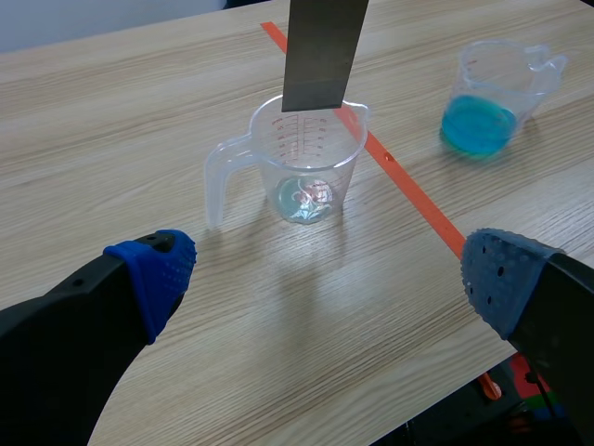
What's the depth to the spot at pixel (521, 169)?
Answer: ~39.2 centimetres.
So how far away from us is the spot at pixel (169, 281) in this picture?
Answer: ~9.8 centimetres.
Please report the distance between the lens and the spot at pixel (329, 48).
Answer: ~21.6 centimetres.
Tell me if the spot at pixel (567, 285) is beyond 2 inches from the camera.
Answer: Yes.
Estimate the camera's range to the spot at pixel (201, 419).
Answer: ~24.6 centimetres.
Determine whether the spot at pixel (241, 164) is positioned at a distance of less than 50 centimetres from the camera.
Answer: Yes.
